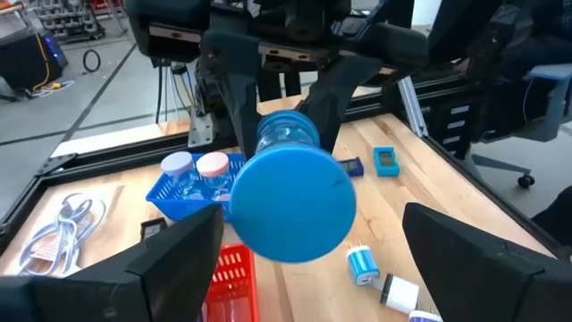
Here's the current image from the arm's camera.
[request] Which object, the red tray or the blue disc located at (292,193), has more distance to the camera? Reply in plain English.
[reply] Measured from the camera, the farther of the red tray and the blue disc located at (292,193) is the red tray.
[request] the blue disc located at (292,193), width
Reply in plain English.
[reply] A gripper closing on the blue disc located at (292,193) needs an opening of about 43 millimetres.
